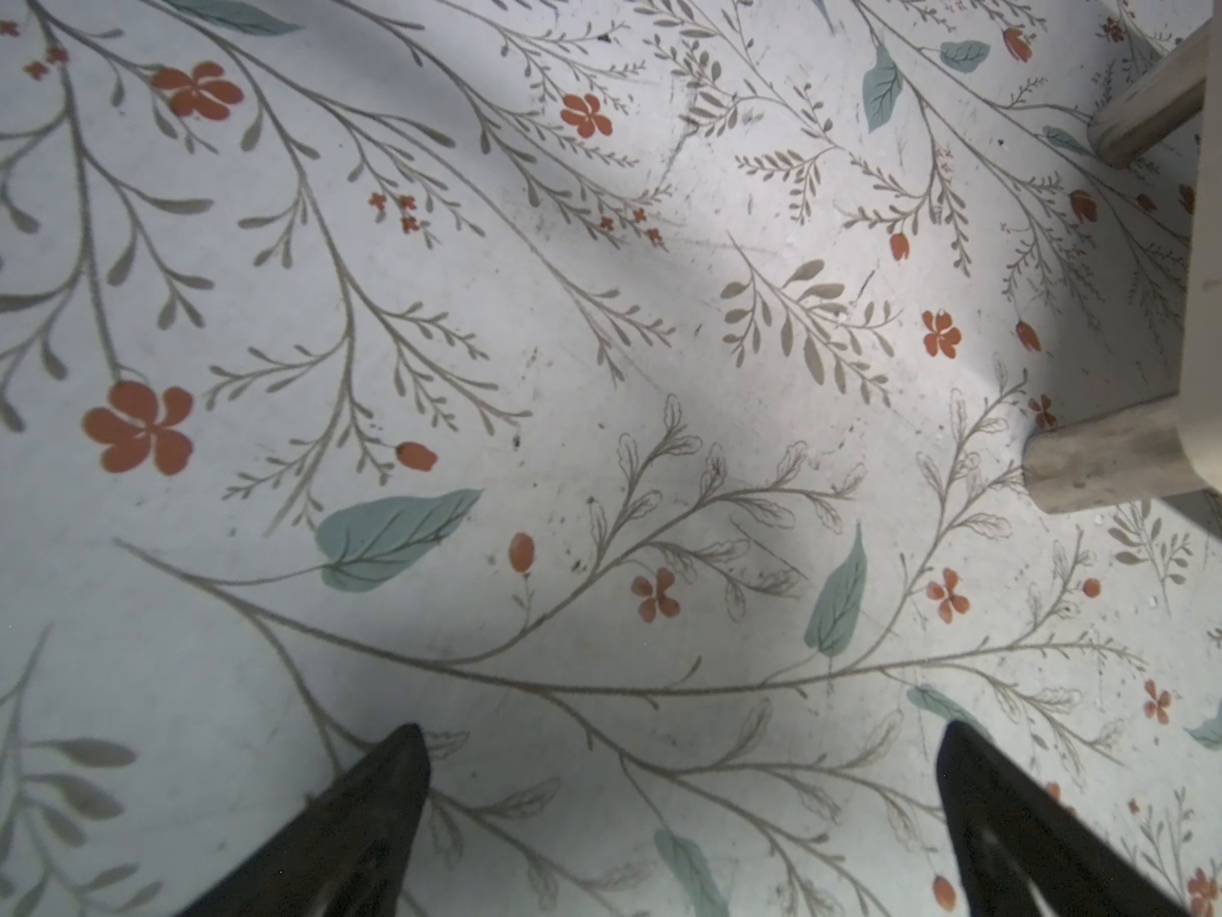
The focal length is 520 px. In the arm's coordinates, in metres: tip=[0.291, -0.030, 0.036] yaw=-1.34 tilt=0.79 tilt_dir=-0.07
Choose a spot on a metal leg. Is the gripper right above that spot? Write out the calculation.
Metal leg: pixel (1162, 100)
Going straight down, the gripper lands at: (645, 729)
Gap right in the image ≈ 0.197 m
Gap up in the image ≈ 0.202 m
Image right, in the arm's axes = (cos(yaw), sin(yaw)) = (cos(-1.34), sin(-1.34)) = (0.229, -0.973)
Image up, in the arm's axes = (-sin(yaw), cos(yaw)) = (0.973, 0.229)
Move = gap right · image right + gap up · image up = 0.197 · (0.229, -0.973) + 0.202 · (0.973, 0.229) = (0.242, -0.145) m
New position = tip + move = (0.291, -0.030) + (0.242, -0.145) = (0.533, -0.175) m
Length of the move = √(0.242² + (-0.145)²) = 0.282 m
Lined up (within 0.02 m)? 0.282 ≥ 0.02, so no
